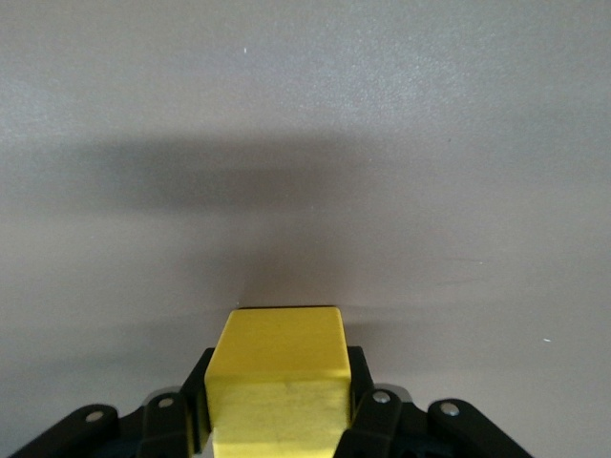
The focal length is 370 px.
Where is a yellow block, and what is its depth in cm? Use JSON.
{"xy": [278, 381], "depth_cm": 11.9}
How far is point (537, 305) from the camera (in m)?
0.164
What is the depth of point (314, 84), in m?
0.141
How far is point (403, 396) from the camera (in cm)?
16.6
